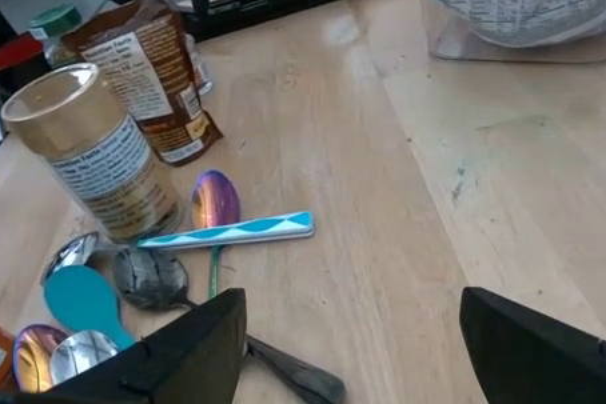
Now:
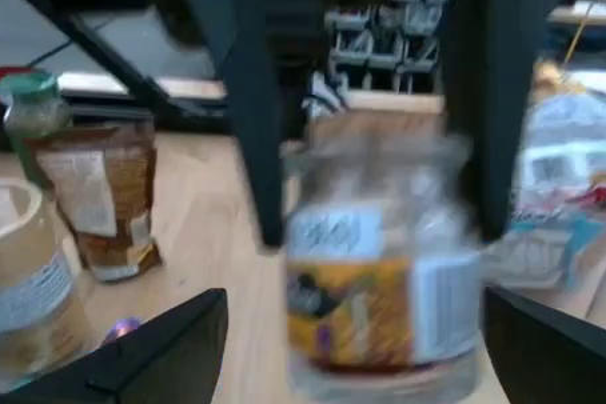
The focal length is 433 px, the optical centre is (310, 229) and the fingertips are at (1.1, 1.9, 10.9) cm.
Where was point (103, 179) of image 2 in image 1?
[142, 57]
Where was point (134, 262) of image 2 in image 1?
[196, 136]
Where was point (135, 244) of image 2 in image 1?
[192, 118]
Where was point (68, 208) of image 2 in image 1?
[124, 101]
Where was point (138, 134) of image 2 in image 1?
[159, 3]
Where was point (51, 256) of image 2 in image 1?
[123, 118]
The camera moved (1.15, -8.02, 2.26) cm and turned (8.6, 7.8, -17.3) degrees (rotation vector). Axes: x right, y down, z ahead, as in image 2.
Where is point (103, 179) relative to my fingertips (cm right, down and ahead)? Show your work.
Same point in image 1: (142, 57)
Lens distortion: small
With the camera's turn undone = (142, 57) rotated by (-8.6, -7.8, 17.3) degrees = (133, 71)
Parallax in y = 71 − 179 = -108 px
Pixels from centre = 71 − 229 = -158 px
Depth = (focal length × move down − pixels from centre × move ahead) / parallax = (433 × (-8.02) − (-158) × 2.26) / (-108) = (-3472.66 − (-357.08)) / (-108) = -3115.58 / (-108) = 28.8 cm
Right of the camera ≈ -13.9 cm
Down from the camera ≈ -3.4 cm
Offset = (right, down, depth) − fingertips = (-13.9, -3.4, 28.8) − (1.1, 1.9, 10.9) = (-15.0, -5.3, 17.9) cm
Is that point where the fingertips would close? no
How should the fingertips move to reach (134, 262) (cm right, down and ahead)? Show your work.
Same point in image 1: (196, 136)
Lens distortion: small
With the camera's turn undone = (196, 136) rotated by (-8.6, -7.8, 17.3) degrees = (159, 160)
Parallax in y = 160 − 262 = -102 px
Pixels from centre = 160 − 229 = -69 px
Depth = (focal length × move down − pixels from centre × move ahead) / parallax = (433 × (-8.02) − (-69) × 2.26) / (-102) = (-3472.66 − (-155.94)) / (-102) = -3316.72 / (-102) = 32.5 cm
Right of the camera = (x − centre x) × depth / focal length = (134 − 310) × 32.5 / 433 = -13.2 cm
Down from the camera = (y − centre y) × depth / focal length = (262 − 229) × 32.5 / 433 = 2.5 cm
Offset = (right, down, depth) − fingertips = (-13.2, 2.5, 32.5) − (1.1, 1.9, 10.9) = (-14.3, 0.6, 21.6) cm
Is that point where the fingertips would close? no
